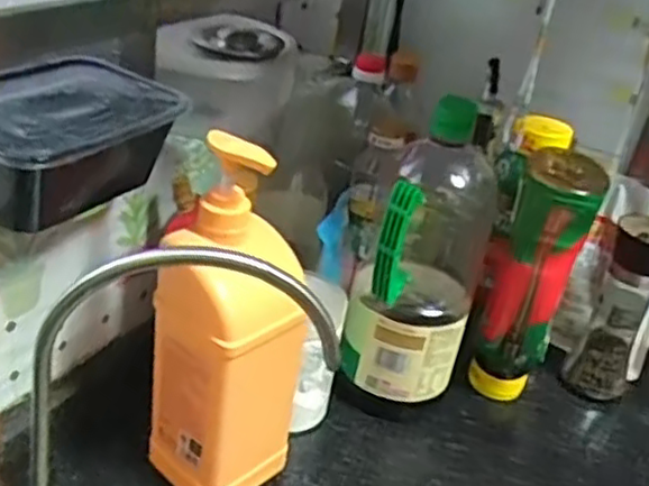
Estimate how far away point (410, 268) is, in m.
0.627
